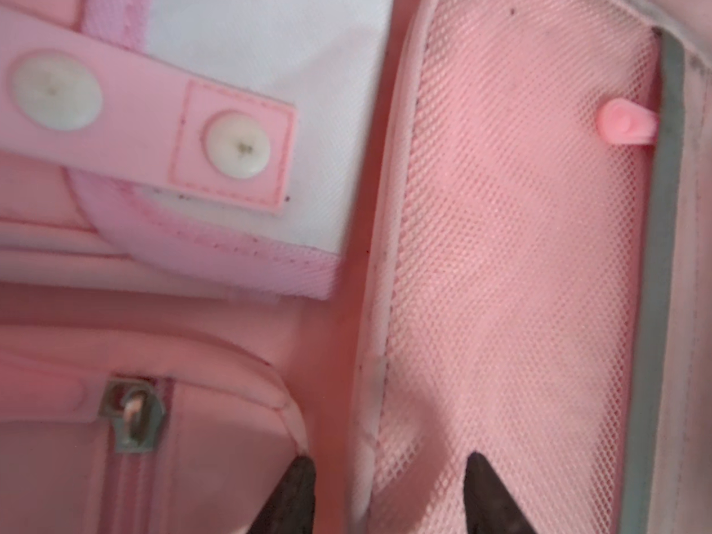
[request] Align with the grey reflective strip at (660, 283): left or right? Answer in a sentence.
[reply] To bring the tool in line with the grey reflective strip at (660, 283), nudge it right.
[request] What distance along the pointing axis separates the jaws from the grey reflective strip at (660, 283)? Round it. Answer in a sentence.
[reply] The along-axis distance from the fingertips to the grey reflective strip at (660, 283) works out to 0.05 m.
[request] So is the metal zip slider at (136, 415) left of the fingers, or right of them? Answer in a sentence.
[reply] The metal zip slider at (136, 415) lies to the gripper's left.
